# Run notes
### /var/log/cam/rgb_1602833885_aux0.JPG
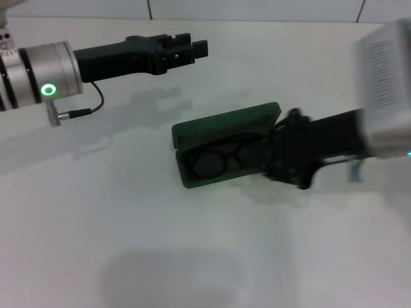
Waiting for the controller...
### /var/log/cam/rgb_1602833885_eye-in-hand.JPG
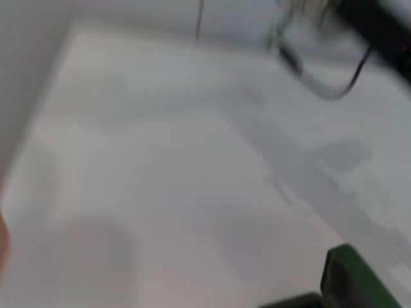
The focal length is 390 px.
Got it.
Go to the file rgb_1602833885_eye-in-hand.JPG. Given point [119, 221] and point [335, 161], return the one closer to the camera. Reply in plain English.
point [119, 221]
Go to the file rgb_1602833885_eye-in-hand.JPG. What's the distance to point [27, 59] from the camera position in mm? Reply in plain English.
Somewhere near 592 mm.
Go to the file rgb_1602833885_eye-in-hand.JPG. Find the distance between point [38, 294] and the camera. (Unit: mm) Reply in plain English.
The camera is 310 mm from point [38, 294].
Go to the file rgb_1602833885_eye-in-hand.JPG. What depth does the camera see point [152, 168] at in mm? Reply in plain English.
Depth: 439 mm.
